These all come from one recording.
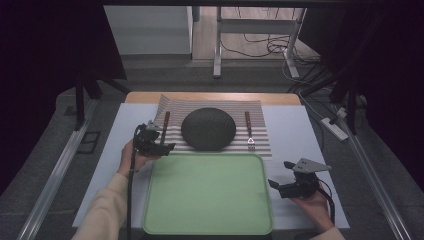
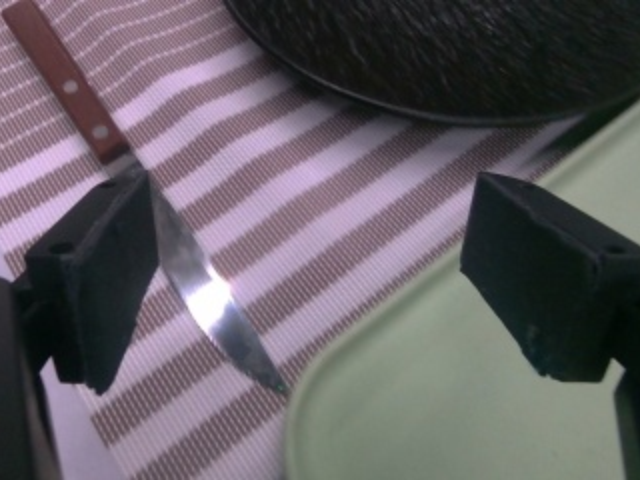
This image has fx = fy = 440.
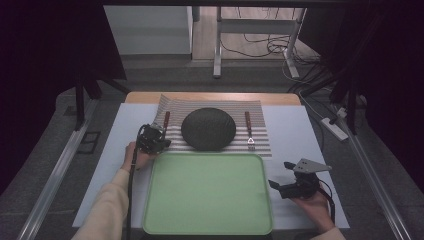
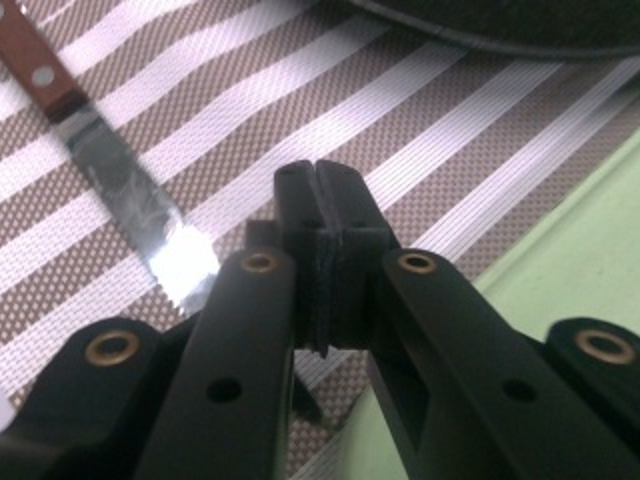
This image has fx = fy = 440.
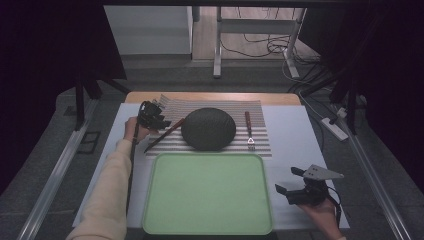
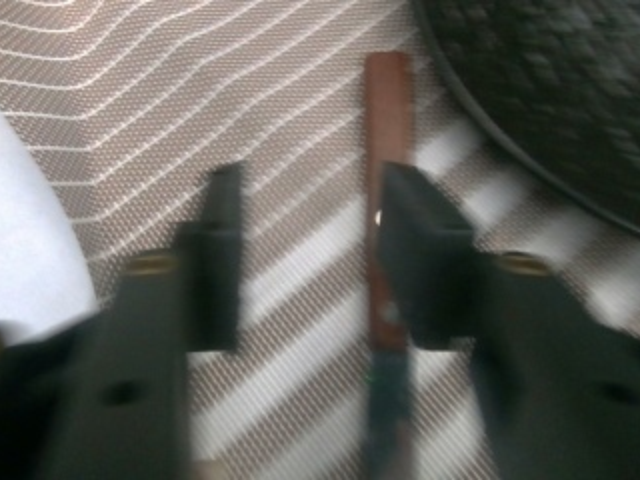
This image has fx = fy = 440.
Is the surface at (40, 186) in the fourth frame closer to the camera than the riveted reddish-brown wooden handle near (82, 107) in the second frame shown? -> yes
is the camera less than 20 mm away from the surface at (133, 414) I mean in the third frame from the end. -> no
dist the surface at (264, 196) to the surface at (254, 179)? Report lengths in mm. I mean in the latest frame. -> 7 mm
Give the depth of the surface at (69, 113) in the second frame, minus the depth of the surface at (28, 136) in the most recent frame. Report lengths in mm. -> 40 mm
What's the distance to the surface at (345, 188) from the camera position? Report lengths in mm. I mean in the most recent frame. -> 144 mm
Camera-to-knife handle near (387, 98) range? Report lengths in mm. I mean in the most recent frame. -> 149 mm
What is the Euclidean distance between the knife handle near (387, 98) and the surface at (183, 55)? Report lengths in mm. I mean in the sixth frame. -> 77 mm
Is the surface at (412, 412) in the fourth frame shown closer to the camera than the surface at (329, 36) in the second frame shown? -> yes
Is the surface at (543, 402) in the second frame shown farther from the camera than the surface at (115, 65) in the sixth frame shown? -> no
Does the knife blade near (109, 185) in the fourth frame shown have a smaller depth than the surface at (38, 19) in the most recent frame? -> yes
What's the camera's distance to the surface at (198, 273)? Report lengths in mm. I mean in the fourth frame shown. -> 111 mm
